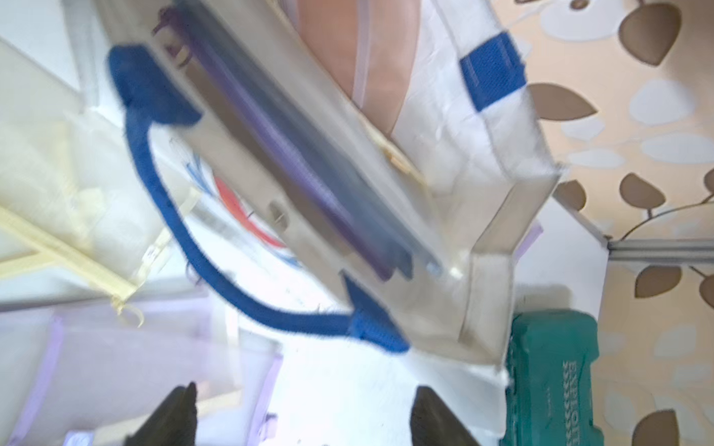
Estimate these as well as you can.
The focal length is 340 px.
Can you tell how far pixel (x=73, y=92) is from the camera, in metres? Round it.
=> 0.28 m
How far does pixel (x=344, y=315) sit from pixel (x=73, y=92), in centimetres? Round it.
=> 32 cm
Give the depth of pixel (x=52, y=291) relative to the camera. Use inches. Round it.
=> 10 in
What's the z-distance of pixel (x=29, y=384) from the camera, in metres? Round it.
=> 0.25 m
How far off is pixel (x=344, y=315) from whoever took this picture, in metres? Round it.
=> 0.17 m
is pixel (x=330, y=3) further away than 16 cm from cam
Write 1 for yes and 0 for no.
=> 1
